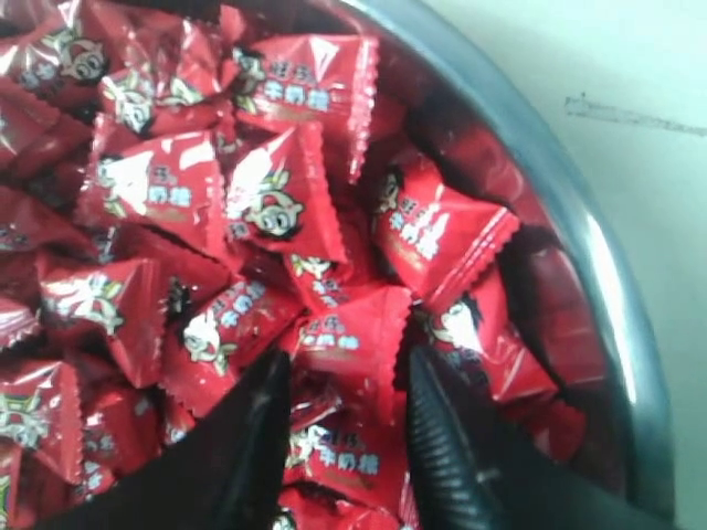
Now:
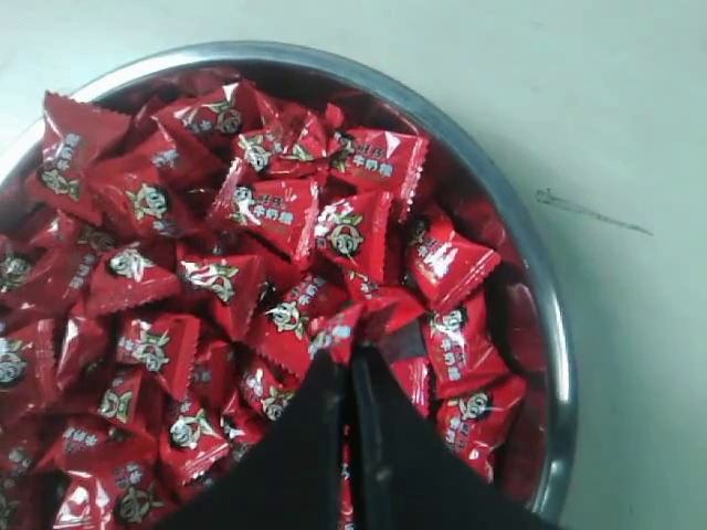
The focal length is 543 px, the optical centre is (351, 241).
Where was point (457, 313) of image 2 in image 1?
[463, 308]
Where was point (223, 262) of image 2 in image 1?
[99, 276]
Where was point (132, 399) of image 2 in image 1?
[9, 487]
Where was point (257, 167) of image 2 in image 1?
[137, 124]
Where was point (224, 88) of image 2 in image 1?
[61, 9]
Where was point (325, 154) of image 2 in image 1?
[218, 87]
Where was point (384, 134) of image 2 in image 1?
[309, 40]
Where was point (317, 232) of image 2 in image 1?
[230, 212]
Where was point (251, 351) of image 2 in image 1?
[169, 396]
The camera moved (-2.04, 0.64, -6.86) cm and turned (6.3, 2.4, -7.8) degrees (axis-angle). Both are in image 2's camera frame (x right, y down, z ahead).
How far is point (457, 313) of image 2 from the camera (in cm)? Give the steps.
Match in image 1: (463, 308)
Lens distortion: small
Corrected for the turn = (463, 308) rotated by (-6.3, -2.4, 7.8) degrees = (427, 382)
Shift in y = 382 - 313 = 69 px
Pixels from centre = 382 - 241 = 141 px
Depth = (focal length × move down - pixels from centre × move ahead) / shift = (543 × 0.64 - 141 × (-6.86)) / 69 = (347.52 - (-967.26)) / 69 = 1314.78 / 69 = 19.1 cm
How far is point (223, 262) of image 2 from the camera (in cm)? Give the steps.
Match in image 1: (99, 276)
Lens distortion: small
Corrected for the turn = (99, 276) rotated by (-6.3, -2.4, 7.8) degrees = (62, 300)
Shift in x = 62 - 223 = -161 px
Pixels from centre = 62 - 351 = -289 px
Depth = (focal length × move right - pixels from centre × move ahead) / shift = (543 × (-2.04) - (-289) × (-6.86)) / (-161) = (-1107.72 - 1982.54) / (-161) = -3090.26 / (-161) = 19.2 cm
